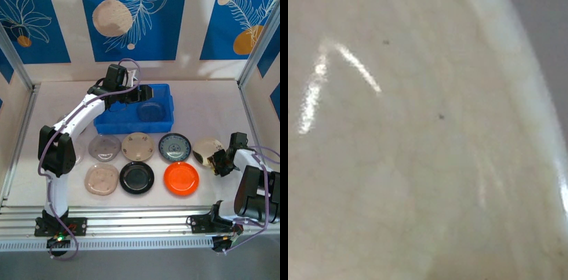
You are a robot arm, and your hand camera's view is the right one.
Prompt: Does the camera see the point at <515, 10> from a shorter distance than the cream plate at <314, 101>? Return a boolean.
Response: True

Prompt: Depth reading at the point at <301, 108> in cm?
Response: About 9 centimetres

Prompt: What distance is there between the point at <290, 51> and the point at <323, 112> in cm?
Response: About 1 centimetre

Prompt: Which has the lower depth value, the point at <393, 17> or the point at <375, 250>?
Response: The point at <393, 17>

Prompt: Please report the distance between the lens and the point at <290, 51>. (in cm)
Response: About 9 centimetres

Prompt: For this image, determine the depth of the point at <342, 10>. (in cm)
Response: About 8 centimetres

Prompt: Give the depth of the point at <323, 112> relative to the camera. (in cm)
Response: About 9 centimetres

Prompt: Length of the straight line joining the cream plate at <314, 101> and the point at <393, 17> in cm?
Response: About 2 centimetres

